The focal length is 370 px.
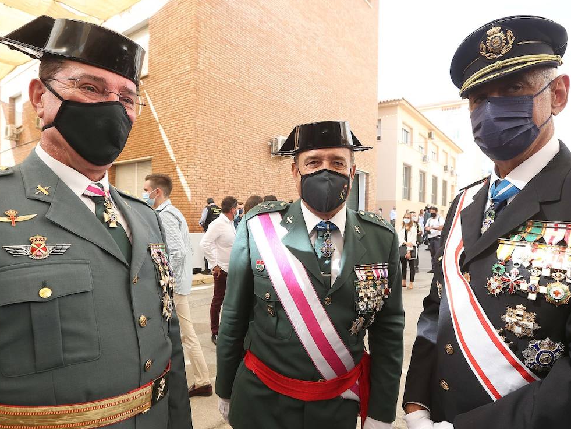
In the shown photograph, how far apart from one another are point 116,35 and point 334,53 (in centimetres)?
1458

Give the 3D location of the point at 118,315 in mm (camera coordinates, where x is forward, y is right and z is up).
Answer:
(1240, -562, -342)

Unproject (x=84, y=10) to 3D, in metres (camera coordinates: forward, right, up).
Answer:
(6.36, -3.35, 3.39)

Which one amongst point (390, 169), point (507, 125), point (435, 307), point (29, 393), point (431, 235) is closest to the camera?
point (29, 393)

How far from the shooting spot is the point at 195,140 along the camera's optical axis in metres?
9.59

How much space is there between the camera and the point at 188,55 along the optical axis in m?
9.75

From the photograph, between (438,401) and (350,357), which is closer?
(438,401)

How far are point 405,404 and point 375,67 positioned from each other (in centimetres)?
1771

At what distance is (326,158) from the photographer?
1.95 metres

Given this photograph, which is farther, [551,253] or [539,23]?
[539,23]

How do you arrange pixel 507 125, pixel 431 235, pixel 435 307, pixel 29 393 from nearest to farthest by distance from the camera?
1. pixel 29 393
2. pixel 507 125
3. pixel 435 307
4. pixel 431 235

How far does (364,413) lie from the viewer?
176 cm

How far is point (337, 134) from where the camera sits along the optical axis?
1.94 m

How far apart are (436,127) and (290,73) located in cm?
1918

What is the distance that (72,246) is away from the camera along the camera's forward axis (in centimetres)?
120

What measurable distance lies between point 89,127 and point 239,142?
9716 millimetres

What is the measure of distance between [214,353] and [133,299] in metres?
3.68

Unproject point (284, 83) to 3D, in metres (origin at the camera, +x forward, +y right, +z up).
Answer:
(12.43, -0.03, 4.30)

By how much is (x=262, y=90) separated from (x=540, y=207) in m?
11.2

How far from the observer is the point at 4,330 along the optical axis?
105 centimetres

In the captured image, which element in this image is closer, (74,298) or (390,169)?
(74,298)

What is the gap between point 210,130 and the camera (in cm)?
1000

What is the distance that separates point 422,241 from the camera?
1780 centimetres
